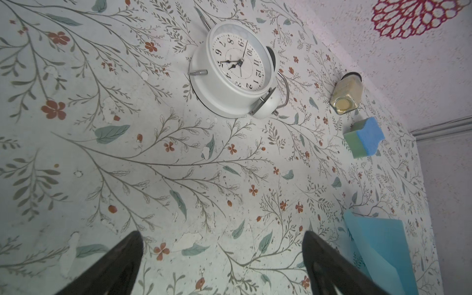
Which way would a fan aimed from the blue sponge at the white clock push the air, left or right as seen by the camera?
left
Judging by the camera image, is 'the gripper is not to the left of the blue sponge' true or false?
false
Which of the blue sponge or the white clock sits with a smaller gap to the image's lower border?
the blue sponge
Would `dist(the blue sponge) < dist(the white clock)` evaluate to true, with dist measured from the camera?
no
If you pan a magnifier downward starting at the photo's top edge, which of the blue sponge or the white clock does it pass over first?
the white clock
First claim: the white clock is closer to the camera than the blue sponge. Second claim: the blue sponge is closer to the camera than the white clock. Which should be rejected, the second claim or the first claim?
the second claim
